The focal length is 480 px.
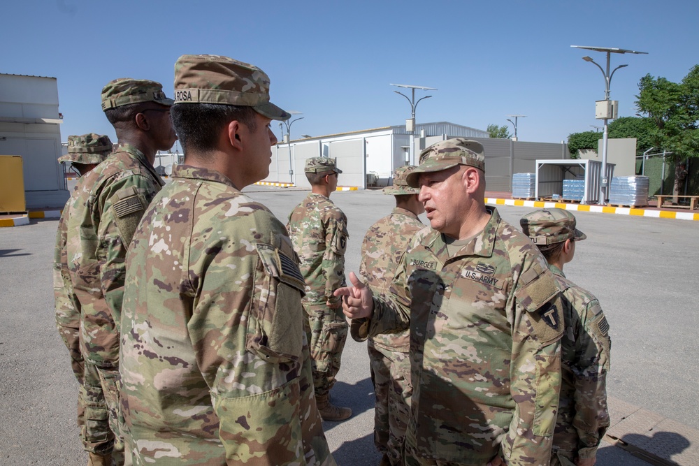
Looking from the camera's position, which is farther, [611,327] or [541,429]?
[611,327]

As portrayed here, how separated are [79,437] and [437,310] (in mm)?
2768

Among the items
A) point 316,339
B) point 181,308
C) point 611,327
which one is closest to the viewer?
point 181,308

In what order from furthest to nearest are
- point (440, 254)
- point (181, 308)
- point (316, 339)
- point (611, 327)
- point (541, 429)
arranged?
point (611, 327) → point (316, 339) → point (440, 254) → point (541, 429) → point (181, 308)

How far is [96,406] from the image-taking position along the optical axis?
2.77 m

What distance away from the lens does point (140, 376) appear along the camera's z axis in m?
1.42

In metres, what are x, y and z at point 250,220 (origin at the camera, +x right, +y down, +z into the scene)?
(-0.27, -0.03, 1.30)

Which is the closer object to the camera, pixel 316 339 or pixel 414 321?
pixel 414 321

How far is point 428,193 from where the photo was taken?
2.27 m

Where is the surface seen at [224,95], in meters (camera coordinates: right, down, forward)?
(-0.37, -0.41, 1.43)

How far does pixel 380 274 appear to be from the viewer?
3.57 metres

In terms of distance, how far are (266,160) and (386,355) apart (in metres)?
1.97

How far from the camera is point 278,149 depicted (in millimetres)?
43156

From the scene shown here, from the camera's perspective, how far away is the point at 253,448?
1.22 metres

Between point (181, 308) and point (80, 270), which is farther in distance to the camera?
point (80, 270)

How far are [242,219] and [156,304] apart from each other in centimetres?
35

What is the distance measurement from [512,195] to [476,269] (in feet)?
79.9

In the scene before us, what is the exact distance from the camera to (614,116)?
18453 mm

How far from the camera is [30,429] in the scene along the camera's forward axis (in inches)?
137

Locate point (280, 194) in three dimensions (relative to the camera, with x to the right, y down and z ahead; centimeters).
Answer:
(-384, -215, 2692)

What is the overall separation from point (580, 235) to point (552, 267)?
17.0 inches

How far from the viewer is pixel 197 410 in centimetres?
138

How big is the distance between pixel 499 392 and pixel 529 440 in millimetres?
227
